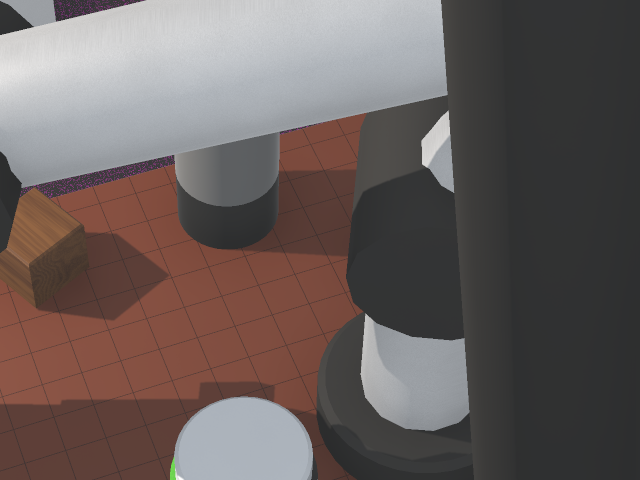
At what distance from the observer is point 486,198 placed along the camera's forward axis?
0.461m

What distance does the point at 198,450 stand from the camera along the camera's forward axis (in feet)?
2.581

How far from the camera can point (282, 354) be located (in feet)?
3.234

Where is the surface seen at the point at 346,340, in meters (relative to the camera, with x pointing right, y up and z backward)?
(0.014, -0.054, -0.950)

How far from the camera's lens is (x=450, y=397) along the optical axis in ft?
2.939

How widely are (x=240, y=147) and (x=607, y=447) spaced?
0.446 meters

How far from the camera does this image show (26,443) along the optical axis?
0.945m

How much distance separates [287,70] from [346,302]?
0.337m

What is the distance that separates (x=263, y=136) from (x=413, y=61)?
29.1cm

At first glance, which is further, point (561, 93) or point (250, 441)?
point (250, 441)

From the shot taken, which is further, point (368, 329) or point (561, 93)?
point (368, 329)

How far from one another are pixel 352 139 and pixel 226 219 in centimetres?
11.9

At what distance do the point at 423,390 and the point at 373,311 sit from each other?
0.291 ft

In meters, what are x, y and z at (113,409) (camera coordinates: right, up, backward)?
(-0.113, -0.093, -0.960)

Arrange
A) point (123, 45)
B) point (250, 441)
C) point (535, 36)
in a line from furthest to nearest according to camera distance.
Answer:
point (250, 441), point (123, 45), point (535, 36)

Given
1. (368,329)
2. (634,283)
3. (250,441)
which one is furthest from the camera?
(368,329)

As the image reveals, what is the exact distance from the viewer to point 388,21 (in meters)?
0.678

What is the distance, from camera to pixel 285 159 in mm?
1075

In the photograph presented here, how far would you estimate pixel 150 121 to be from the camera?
0.707 meters

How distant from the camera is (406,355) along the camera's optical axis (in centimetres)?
86.7

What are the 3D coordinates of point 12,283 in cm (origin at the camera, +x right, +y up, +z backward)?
(-17.5, -2.5, -100.2)

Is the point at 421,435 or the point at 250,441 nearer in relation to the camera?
the point at 250,441

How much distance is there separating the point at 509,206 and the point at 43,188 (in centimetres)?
175.1
